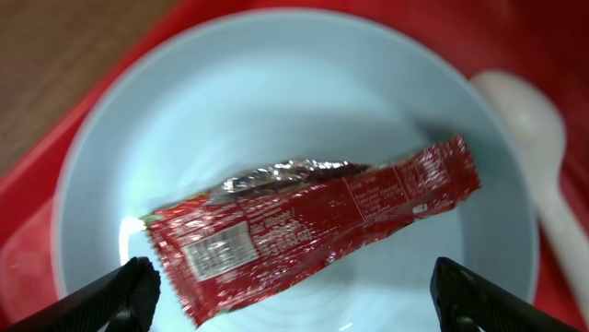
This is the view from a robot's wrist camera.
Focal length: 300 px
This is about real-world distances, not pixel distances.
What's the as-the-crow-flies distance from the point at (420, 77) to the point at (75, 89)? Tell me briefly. About 159 mm.
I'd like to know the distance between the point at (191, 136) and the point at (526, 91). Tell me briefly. The distance is about 150 mm.
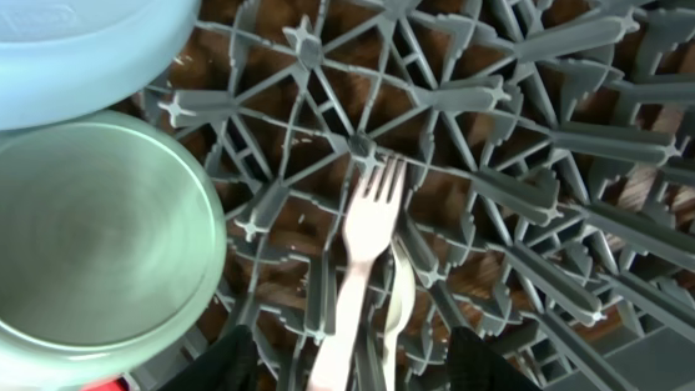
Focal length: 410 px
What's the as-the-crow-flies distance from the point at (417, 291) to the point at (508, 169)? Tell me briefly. About 91 mm.
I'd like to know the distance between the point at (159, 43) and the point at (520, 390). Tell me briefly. The distance is about 155 mm.
